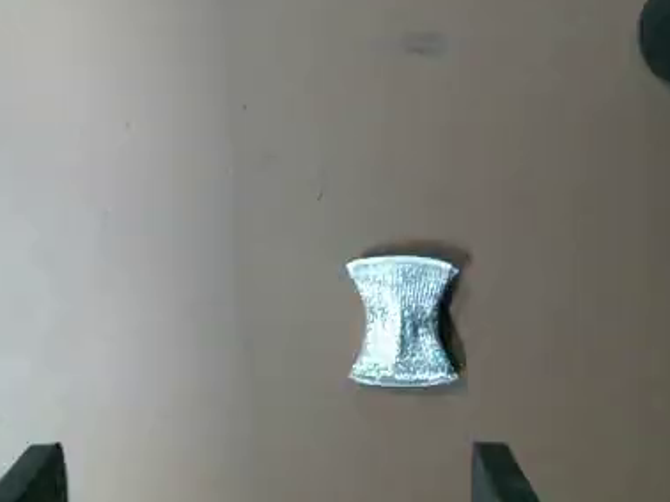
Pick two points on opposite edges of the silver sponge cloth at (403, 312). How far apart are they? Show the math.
Real size ~ 11.7 cm
Edges: (403, 256), (403, 387)
Apparent size = 387 - 256 = 131 px
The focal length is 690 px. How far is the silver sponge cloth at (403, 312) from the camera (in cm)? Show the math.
Distance = focal length * real size / apparent size = 690 * 11.7 / 131 = 61.6 cm
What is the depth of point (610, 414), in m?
0.614
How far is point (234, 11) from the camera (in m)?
0.588
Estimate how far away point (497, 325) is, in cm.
61.0
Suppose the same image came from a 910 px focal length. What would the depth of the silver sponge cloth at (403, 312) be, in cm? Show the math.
Distance = focal length * real size / apparent size = 910 * 11.7 / 131 = 81.3 cm
